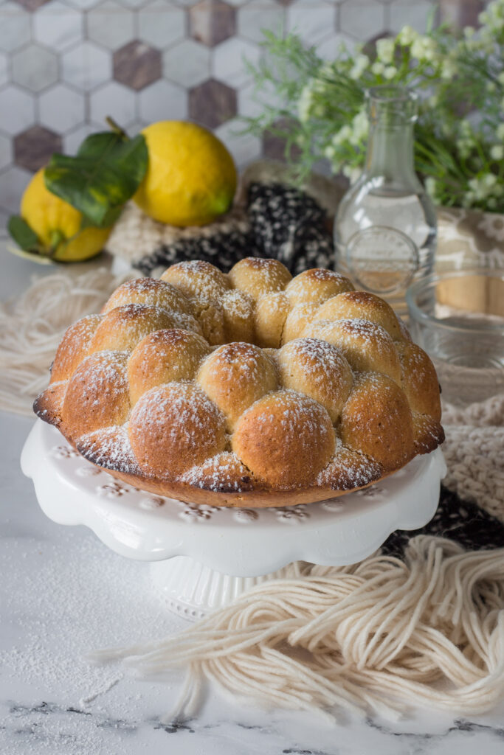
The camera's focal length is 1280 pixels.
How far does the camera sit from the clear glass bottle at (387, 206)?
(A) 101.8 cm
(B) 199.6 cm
(A)
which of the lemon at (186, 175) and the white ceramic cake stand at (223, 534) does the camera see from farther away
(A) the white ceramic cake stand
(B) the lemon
(B)
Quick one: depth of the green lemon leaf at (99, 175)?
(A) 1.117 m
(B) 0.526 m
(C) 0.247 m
(A)
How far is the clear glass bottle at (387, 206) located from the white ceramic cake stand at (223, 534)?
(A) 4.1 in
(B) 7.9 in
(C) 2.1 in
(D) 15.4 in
(D)
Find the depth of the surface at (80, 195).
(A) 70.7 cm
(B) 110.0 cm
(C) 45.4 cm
(B)
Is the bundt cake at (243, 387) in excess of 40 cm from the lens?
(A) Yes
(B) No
(A)
